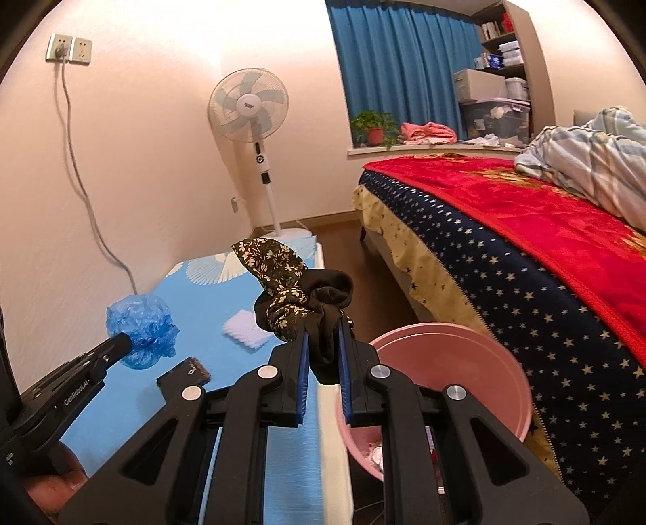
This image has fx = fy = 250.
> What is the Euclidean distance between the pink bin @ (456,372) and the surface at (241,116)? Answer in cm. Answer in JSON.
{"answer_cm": 140}
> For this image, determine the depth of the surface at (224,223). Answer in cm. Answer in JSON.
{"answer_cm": 122}
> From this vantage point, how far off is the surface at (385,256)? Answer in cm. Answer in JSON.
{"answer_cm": 92}
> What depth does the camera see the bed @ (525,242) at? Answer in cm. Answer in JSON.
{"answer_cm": 25}
